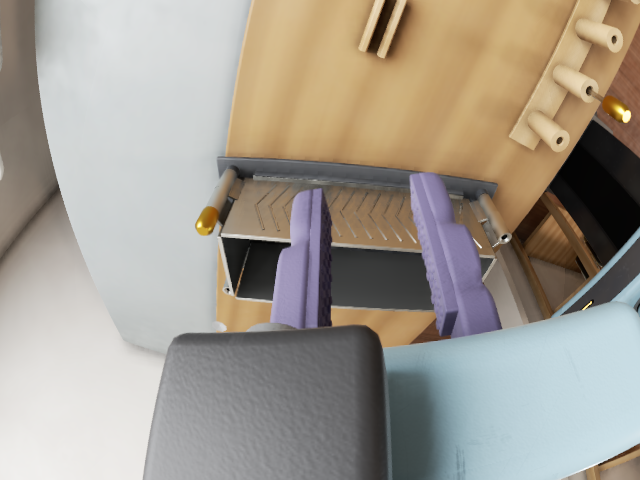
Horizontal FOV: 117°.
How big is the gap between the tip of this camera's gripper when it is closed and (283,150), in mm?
138

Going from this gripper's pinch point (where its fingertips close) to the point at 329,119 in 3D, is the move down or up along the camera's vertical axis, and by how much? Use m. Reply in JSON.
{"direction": "up", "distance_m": 0.075}

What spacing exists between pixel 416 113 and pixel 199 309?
0.387 m

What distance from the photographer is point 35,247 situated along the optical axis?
63.3cm

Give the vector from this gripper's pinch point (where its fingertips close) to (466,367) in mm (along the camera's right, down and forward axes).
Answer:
(22, 37, -70)

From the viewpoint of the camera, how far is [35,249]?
0.629 metres

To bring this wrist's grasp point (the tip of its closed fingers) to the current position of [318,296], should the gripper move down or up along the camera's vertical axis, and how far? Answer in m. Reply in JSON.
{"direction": "down", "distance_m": 0.029}

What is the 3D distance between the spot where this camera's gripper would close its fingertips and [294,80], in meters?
0.129

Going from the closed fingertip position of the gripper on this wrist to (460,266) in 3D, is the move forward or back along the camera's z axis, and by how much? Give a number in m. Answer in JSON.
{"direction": "back", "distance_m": 0.041}

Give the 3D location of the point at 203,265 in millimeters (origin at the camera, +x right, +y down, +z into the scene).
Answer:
(-141, 31, 361)

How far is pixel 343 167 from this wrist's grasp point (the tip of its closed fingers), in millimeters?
133

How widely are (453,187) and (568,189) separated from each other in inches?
33.79

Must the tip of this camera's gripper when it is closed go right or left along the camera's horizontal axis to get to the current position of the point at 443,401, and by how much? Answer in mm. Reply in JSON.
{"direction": "right", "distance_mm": 17}

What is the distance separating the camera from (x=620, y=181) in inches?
22.14

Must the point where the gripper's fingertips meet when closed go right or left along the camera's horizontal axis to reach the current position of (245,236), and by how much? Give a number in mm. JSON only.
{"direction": "left", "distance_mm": 53}

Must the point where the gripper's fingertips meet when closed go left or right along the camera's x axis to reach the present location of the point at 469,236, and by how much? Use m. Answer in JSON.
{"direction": "right", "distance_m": 0.039}

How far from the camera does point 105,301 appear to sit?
1.479 feet

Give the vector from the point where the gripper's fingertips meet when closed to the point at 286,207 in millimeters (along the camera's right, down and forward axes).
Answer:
(-28, -10, 110)

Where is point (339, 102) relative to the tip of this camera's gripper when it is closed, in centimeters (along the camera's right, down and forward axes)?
(1.1, -8.5, 9.2)
